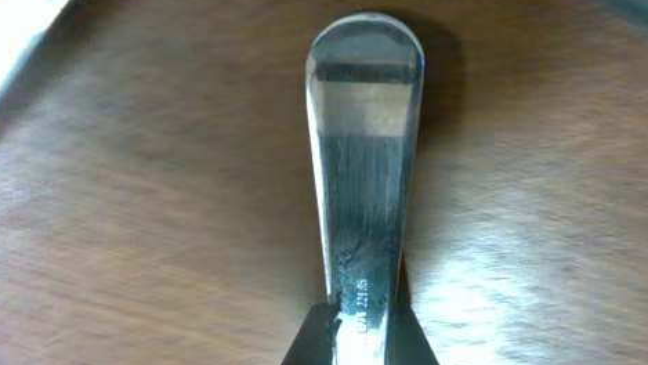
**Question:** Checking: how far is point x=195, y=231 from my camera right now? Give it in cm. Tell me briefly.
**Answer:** Relative to the camera, point x=195, y=231 sits at a depth of 9.3 cm.

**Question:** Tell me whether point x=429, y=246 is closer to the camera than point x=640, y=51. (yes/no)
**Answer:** no

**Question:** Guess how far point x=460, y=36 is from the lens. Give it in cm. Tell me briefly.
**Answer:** Point x=460, y=36 is at a depth of 7.1 cm.

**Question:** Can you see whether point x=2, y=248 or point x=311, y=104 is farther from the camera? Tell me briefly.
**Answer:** Between point x=2, y=248 and point x=311, y=104, the one lying at greater depth is point x=2, y=248.

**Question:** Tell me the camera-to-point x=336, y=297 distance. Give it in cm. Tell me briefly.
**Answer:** In camera coordinates, point x=336, y=297 has a depth of 9.3 cm.

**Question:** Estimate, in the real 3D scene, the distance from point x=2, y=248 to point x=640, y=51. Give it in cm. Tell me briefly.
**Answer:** Going straight from point x=2, y=248 to point x=640, y=51 covers 13.0 cm.

